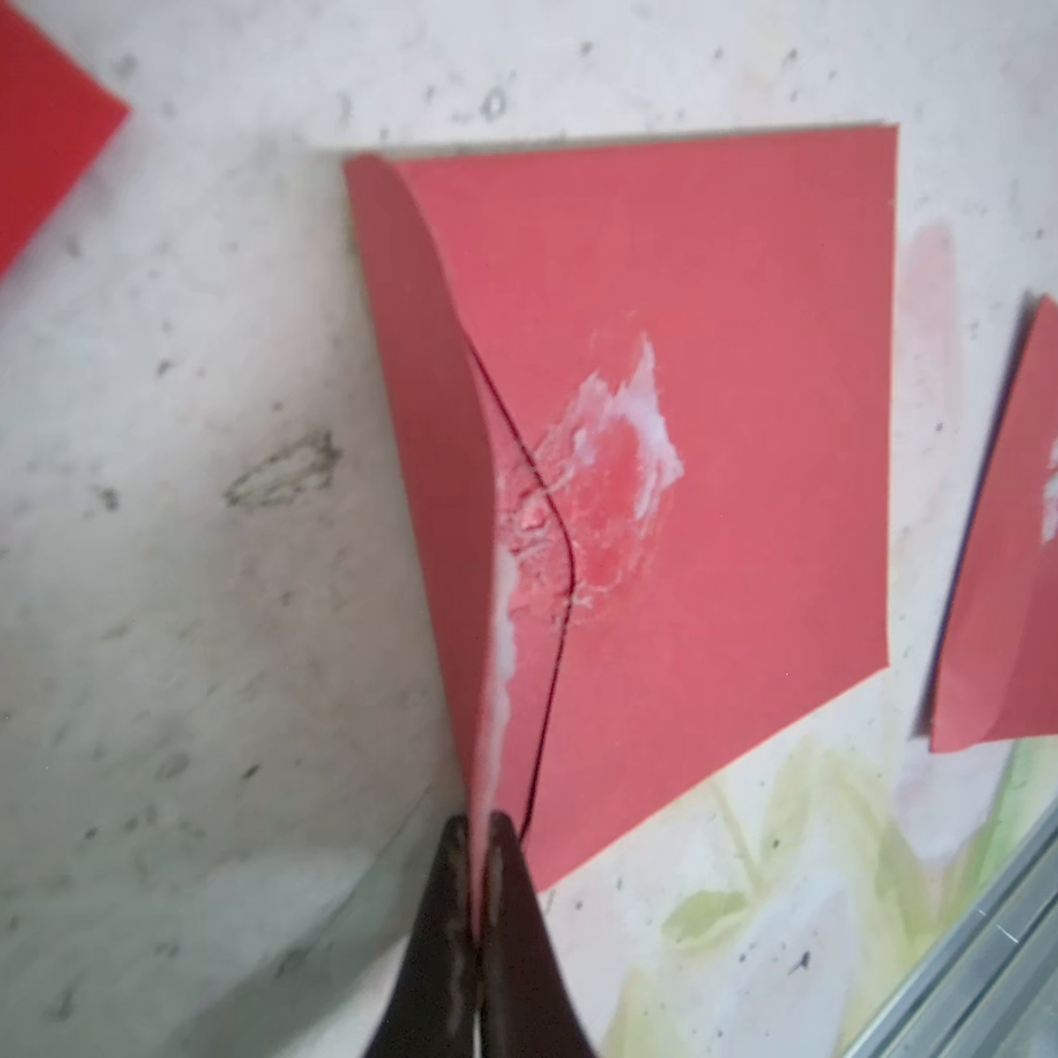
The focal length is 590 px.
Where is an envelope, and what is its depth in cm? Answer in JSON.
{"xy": [633, 306], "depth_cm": 9.4}
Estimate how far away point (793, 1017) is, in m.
0.153
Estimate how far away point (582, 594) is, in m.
0.098
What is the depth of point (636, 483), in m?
0.099
